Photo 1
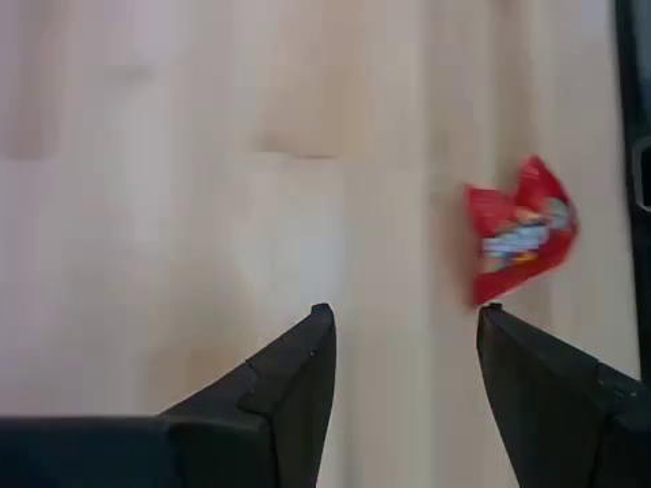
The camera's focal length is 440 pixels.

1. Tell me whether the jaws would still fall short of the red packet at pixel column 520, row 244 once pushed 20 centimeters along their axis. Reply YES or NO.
NO
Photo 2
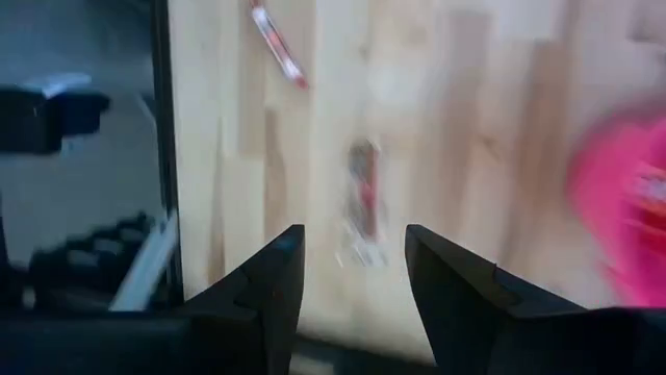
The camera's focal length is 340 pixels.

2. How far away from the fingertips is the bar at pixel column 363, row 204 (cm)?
19.3
